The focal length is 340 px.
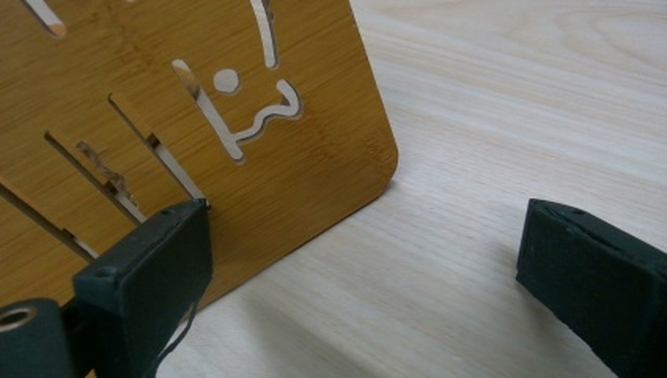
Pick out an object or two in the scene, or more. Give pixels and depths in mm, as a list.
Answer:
- slotted panel (236, 95): 76 mm

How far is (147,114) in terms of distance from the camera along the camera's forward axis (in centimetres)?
7.0

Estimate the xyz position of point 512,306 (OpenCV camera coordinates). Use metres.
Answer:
(0.051, 0.033, 0.096)

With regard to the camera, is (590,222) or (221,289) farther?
(221,289)

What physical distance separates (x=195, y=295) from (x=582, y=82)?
0.149 m

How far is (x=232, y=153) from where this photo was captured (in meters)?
0.081

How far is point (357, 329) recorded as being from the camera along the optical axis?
3.91 inches

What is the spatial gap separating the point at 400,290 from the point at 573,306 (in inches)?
1.72

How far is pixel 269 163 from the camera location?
85 mm

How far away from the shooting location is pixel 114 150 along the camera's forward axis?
7.1 cm

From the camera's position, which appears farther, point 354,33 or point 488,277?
point 488,277

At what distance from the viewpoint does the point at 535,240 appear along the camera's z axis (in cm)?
8.0

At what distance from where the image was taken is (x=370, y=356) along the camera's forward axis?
9.6cm

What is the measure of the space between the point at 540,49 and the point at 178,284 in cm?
15.5

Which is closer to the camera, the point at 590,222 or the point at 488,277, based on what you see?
the point at 590,222

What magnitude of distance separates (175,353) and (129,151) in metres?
0.067

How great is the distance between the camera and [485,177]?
0.380 ft

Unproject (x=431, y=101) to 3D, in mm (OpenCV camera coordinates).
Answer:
(39, -34, 135)
